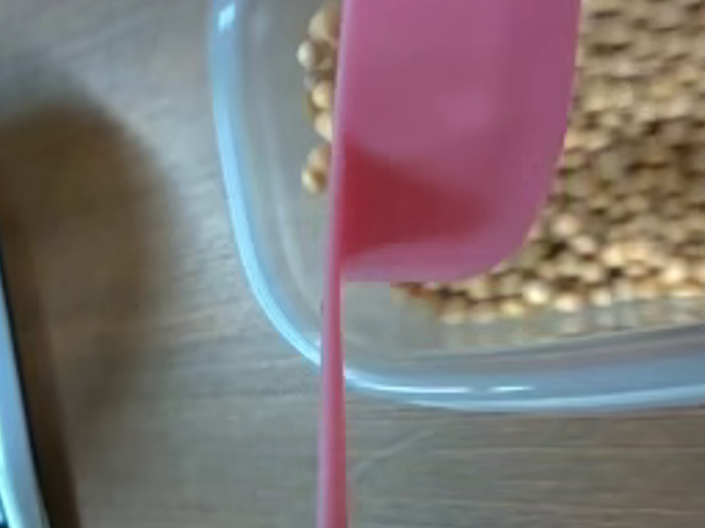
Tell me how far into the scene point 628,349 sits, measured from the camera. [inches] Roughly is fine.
6 in
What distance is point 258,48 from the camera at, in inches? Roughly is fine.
8 in
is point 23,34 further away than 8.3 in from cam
Yep
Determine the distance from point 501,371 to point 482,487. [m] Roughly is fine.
0.09 m
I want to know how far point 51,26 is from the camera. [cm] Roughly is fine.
33 cm
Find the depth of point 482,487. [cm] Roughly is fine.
25 cm
